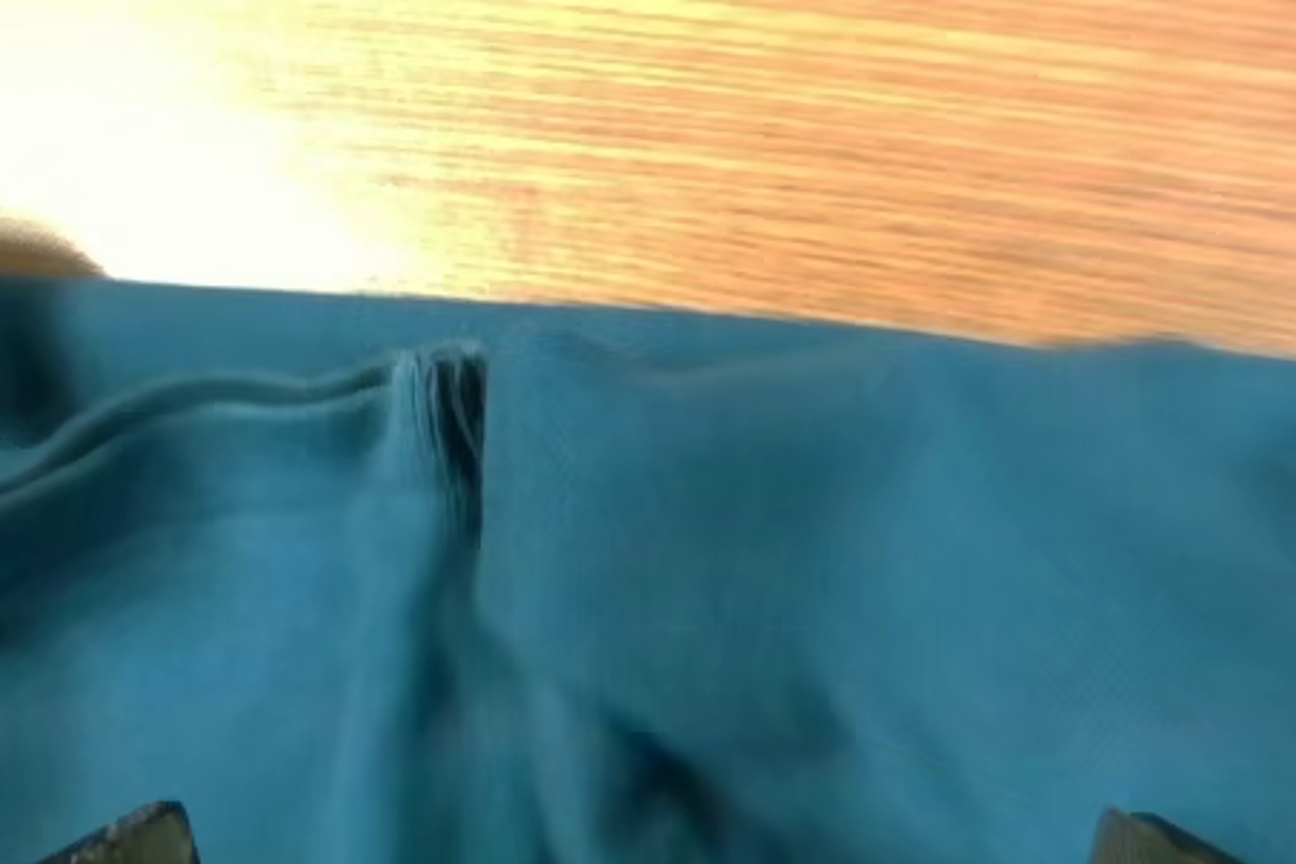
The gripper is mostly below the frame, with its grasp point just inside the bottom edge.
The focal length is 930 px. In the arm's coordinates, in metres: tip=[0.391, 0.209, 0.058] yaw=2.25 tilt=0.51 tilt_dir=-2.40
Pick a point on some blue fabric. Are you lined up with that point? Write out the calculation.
Blue fabric: at (645, 639)
Going straight down, the gripper lands at: (677, 748)
Gap right in the image ≈ -0.006 m
Gap up in the image ≈ 0.019 m
Image right, in the arm's axes = (cos(yaw), sin(yaw)) = (cos(2.25), sin(2.25)) = (-0.628, 0.778)
Image up, in the arm's axes = (-sin(yaw), cos(yaw)) = (-0.778, -0.628)
Move = gap right × image right + gap up × image up = -0.006 × (-0.628, 0.778) + 0.019 × (-0.778, -0.628) = (-0.011, -0.017) m
Target = tip + move = (0.391, 0.209) + (-0.011, -0.017) = (0.380, 0.192) m
Distance to move = √((-0.011)² + (-0.017)²) = 0.02025 m
Lined up (within 0.02 m)? 0.02025 ≥ 0.02, so no
